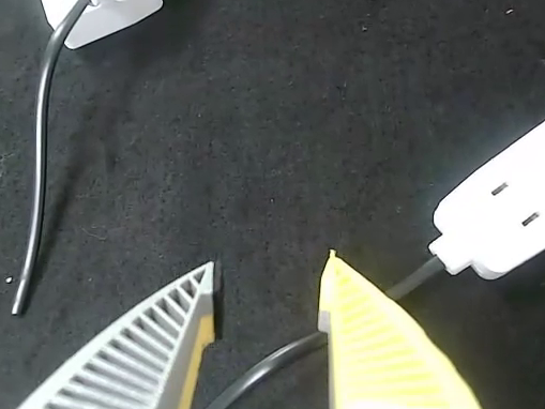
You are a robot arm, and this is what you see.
Of the white outlet socket seen at (526, 202) and the surface at (474, 92), which is a longer way from the camera? surface at (474, 92)
What's the depth of the surface at (538, 28) in this frame (m)? 0.163
Compared to the surface at (294, 224), how much farther from the lens is the surface at (242, 8) (m)? 0.030
Find the distance between the surface at (317, 31) and the camera. [m] 0.177
